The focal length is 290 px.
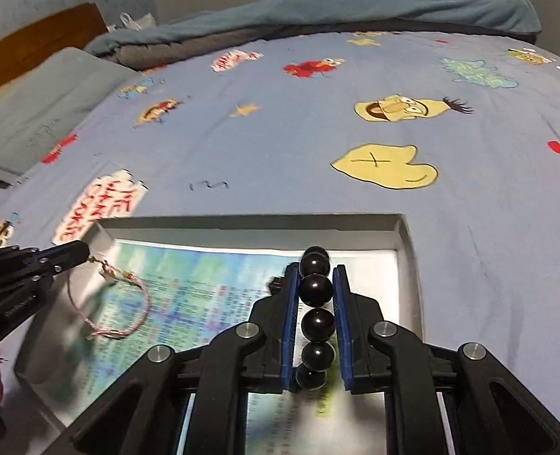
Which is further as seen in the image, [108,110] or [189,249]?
[108,110]

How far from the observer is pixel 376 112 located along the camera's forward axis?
1.094ft

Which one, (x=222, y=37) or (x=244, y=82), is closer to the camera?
(x=244, y=82)

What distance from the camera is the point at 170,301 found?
208 millimetres

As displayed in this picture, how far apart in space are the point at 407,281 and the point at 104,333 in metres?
0.233

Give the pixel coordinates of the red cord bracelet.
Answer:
(130, 310)

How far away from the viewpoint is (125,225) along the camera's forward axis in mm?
250

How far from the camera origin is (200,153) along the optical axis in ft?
1.190

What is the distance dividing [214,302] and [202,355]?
0.135m

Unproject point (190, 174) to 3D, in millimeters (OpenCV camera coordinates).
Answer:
(-108, -62, 331)

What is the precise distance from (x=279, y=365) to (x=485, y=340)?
13.4 centimetres

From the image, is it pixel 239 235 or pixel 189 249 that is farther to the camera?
pixel 189 249

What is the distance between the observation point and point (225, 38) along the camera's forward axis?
82.8 cm

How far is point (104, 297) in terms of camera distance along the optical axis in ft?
0.742

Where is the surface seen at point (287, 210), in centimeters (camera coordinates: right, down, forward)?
(0.7, -1.4, 24.5)

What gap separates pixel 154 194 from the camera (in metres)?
0.321

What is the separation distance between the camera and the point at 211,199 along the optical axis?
0.932 ft

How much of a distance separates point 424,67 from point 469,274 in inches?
17.81
